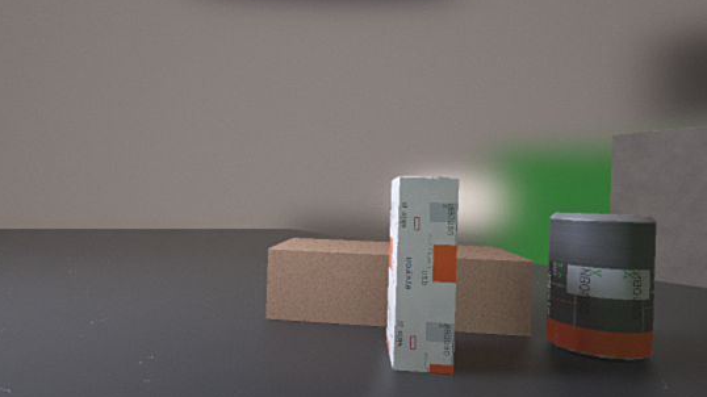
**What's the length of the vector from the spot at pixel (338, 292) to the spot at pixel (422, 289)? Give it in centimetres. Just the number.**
13.4

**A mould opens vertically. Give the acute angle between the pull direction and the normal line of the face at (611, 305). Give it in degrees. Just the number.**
90

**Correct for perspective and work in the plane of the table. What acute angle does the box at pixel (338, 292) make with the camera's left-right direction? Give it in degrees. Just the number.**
2

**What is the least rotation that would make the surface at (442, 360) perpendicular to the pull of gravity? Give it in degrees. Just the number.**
90

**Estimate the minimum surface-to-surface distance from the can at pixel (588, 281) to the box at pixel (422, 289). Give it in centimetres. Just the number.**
9.5

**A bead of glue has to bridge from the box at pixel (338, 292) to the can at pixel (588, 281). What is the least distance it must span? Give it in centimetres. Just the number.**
1.3

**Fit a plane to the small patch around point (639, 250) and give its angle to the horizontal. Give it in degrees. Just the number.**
90

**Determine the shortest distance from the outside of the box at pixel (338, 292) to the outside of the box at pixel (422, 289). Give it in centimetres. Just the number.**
4.7

